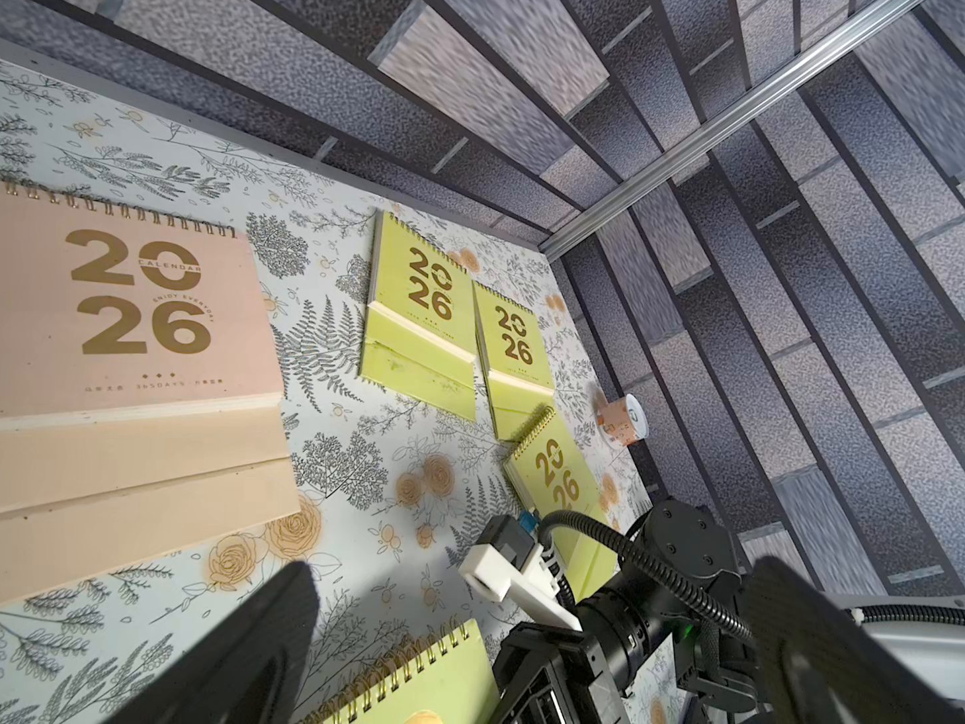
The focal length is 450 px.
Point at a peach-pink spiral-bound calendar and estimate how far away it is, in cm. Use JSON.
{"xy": [121, 441], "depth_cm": 25.2}
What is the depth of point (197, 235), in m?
0.332
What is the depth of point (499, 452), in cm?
52.6
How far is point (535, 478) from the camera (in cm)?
53.0
